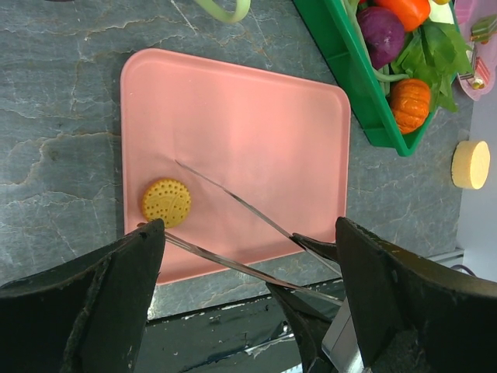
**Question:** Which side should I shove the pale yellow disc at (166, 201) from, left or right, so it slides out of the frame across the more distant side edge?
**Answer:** Left

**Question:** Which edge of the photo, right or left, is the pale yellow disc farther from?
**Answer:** Right

